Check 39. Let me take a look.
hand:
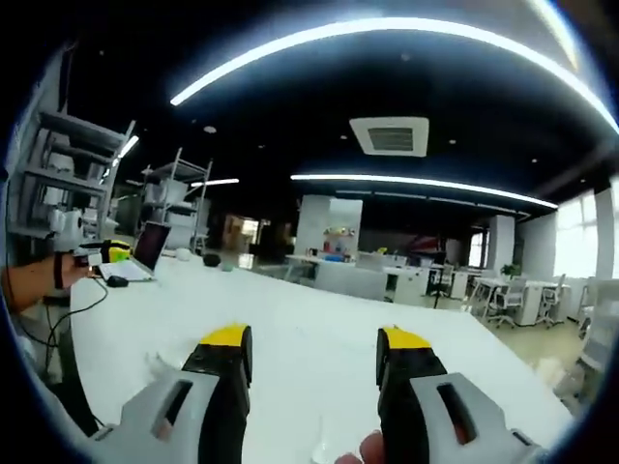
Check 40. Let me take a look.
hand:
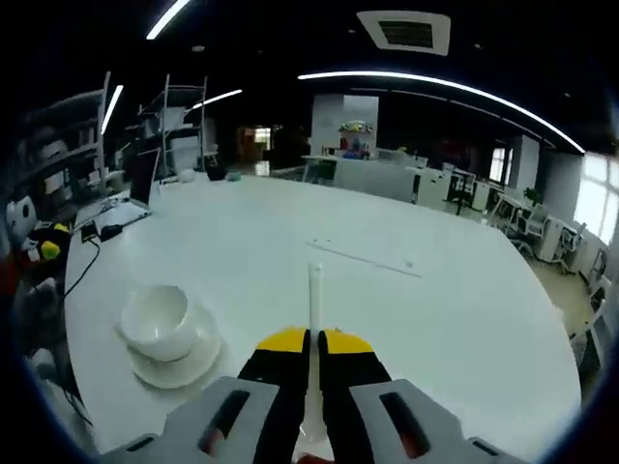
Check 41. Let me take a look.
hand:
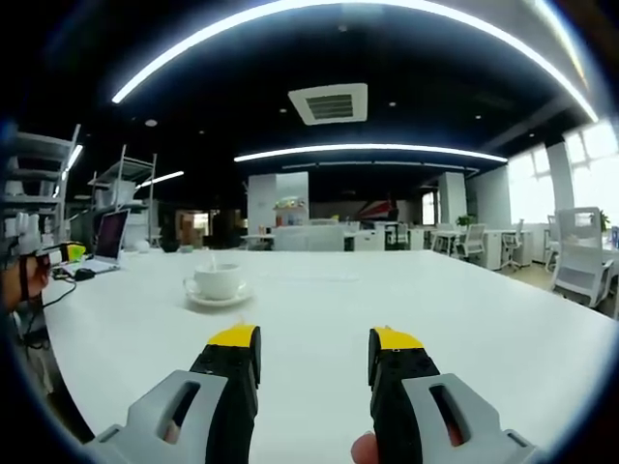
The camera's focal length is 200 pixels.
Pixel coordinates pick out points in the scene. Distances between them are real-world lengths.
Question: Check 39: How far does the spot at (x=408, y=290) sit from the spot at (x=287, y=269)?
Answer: 7.3 feet

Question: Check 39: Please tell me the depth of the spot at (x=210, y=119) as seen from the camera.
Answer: 8.2 feet

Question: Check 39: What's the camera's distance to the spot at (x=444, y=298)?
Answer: 14.2 feet

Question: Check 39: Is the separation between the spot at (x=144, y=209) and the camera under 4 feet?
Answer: no

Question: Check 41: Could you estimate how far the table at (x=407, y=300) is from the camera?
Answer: 1.2 feet

